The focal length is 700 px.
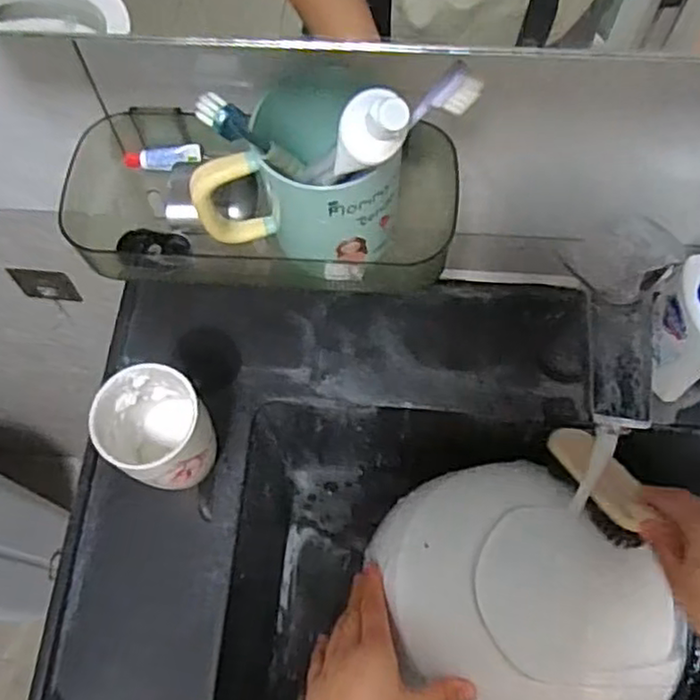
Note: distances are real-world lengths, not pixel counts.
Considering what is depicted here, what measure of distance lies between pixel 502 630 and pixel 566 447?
0.14 m

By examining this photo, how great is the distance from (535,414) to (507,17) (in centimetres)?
37.6

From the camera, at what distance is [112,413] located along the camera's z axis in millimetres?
498

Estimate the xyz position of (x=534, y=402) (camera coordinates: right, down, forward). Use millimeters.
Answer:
(152, 43, 588)

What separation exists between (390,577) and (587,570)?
14.1cm

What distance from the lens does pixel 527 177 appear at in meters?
0.50

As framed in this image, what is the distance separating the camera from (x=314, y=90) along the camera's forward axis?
1.340ft

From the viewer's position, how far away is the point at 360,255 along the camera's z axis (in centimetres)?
43.0

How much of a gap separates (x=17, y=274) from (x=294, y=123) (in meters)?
0.43

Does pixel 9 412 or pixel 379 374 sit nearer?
pixel 379 374

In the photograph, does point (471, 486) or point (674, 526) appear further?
point (471, 486)

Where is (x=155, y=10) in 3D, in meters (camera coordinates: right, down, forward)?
(-0.611, -1.068, 2.138)

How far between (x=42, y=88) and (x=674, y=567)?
499mm

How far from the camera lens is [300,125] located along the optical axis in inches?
16.23

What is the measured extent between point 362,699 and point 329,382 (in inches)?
9.55

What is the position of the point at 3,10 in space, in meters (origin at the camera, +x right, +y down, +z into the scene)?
(-0.807, -0.791, 1.561)

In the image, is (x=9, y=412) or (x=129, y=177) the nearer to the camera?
(x=129, y=177)

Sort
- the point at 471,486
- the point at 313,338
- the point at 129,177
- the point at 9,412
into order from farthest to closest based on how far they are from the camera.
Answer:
the point at 9,412 → the point at 313,338 → the point at 471,486 → the point at 129,177

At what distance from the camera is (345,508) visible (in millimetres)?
668

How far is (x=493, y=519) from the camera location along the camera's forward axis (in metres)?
0.51

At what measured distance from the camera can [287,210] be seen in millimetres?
405

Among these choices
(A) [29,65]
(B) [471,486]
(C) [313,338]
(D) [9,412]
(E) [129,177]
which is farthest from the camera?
(D) [9,412]

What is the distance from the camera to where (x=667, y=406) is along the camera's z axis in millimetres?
579
